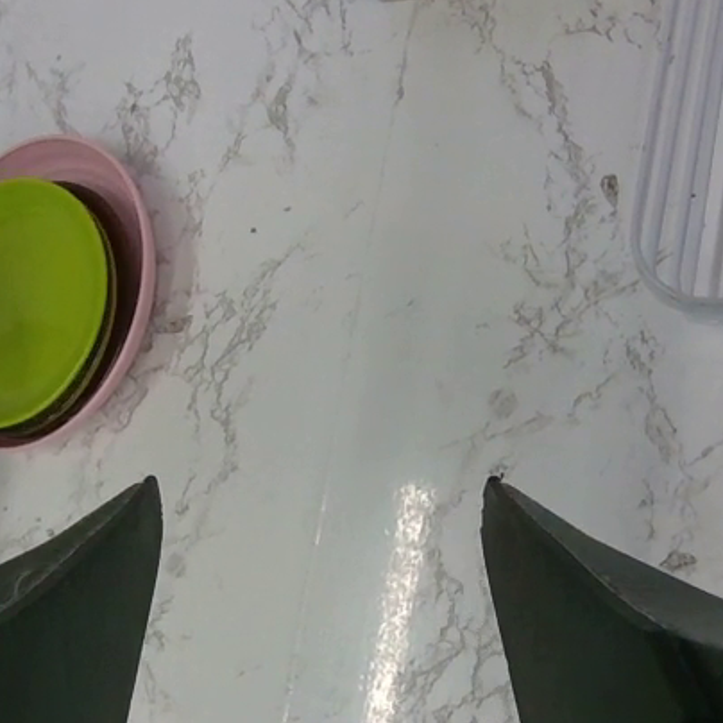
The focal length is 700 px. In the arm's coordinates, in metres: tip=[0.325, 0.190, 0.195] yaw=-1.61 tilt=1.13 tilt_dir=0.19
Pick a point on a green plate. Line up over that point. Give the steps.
Green plate: at (13, 262)
Going straight down, the gripper lands at: (503, 524)
Offset right in the image ≈ -0.284 m
Offset up in the image ≈ 0.165 m
Image right, in the arm's axes = (cos(yaw), sin(yaw)) = (cos(-1.61), sin(-1.61)) = (-0.039, -0.999)
Image up, in the arm's axes = (-sin(yaw), cos(yaw)) = (0.999, -0.039)
Move = offset right × image right + offset up × image up = -0.284 × (-0.039, -0.999) + 0.165 × (0.999, -0.039) = (0.176, 0.277) m
Target = tip + move = (0.325, 0.190) + (0.176, 0.277) = (0.501, 0.467) m
Distance to move = √(0.176² + 0.277²) = 0.328 m
Lined up to begin with (within 0.02 m)? 0.328 ≥ 0.02, so no
